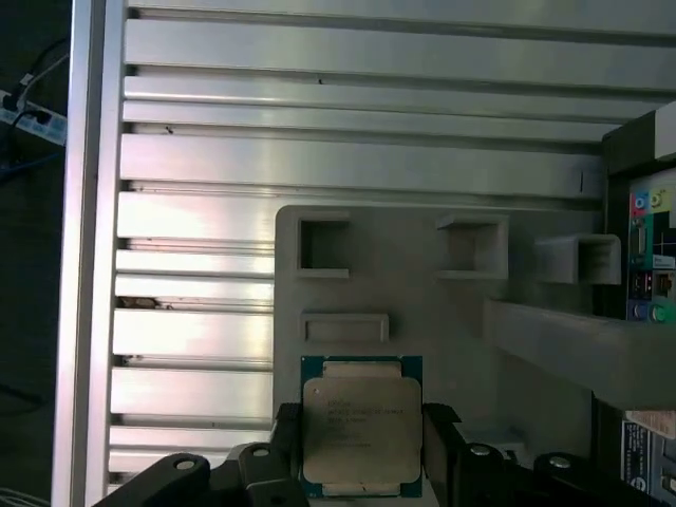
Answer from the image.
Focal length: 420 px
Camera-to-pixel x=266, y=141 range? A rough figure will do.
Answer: 11 inches
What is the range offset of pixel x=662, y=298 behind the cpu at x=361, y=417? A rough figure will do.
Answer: 4 inches
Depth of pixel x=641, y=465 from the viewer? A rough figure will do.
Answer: 11 inches
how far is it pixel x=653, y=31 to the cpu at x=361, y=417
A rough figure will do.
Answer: 13 inches
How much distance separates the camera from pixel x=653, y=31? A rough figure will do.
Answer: 12 inches
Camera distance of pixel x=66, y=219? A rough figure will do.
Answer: 11 inches
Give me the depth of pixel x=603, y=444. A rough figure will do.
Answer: 11 inches
